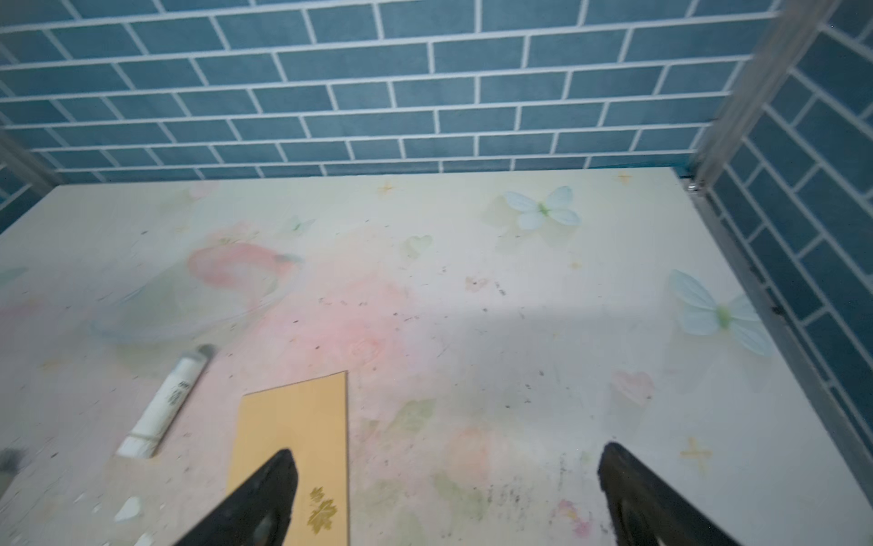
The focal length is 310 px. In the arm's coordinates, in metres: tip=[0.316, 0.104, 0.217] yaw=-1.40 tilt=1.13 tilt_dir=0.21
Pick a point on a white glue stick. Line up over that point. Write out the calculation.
White glue stick: at (141, 442)
Going straight down, the gripper lands at: (462, 513)
Error right in the image: about -0.308 m
Error up in the image: about 0.057 m
Image right, in the arm's axes = (cos(yaw), sin(yaw)) = (cos(-1.40), sin(-1.40)) = (0.170, -0.985)
Image up, in the arm's axes = (-sin(yaw), cos(yaw)) = (0.985, 0.170)
Move = error right * image right + error up * image up = -0.308 * (0.170, -0.985) + 0.057 * (0.985, 0.170) = (0.004, 0.313) m
New position = tip + move = (0.316, 0.104) + (0.004, 0.313) = (0.320, 0.417) m
Length of the move = sqrt(0.004^2 + 0.313^2) = 0.313 m
Lined up already (within 0.02 m)? 0.313 >= 0.02, so no
